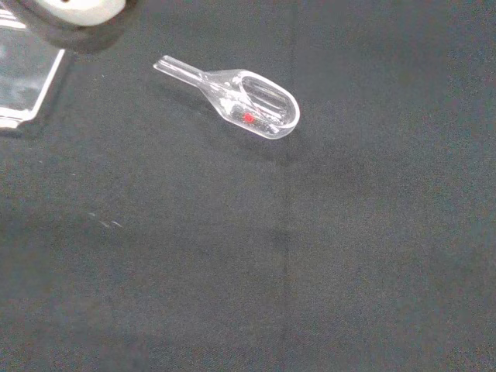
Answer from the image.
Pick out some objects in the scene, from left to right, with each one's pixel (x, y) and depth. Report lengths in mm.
clear plastic tray: [29, 66]; 321 mm
clear plastic scoop: [249, 101]; 322 mm

